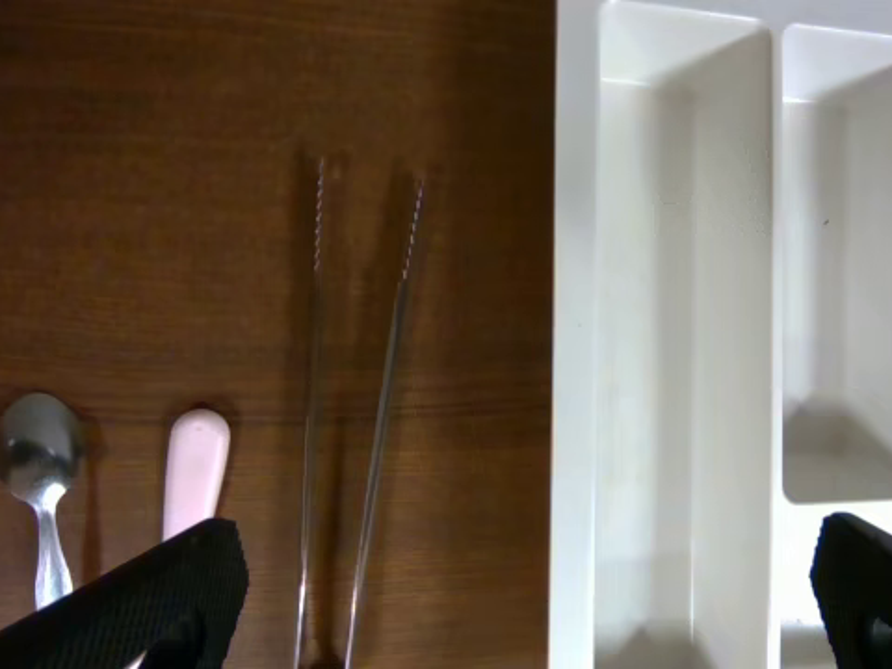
### Suppose the left side of the image were blacked out. Would the spoon near (38, 454) be hidden?
yes

### If the spoon near (38, 454) is to end up where the thin metal utensil near (402, 288) is now, must it go left or right in the camera view?
right

### If pixel rows were numbered from the bottom of the photo upward, which of the spoon near (38, 454) or the thin metal utensil near (402, 288) would sit on a higher-numbered row?
the thin metal utensil

### Suppose the image is rotated 180 degrees. Which of the spoon near (38, 454) or the thin metal utensil near (402, 288) would end up nearer the bottom edge?
the thin metal utensil

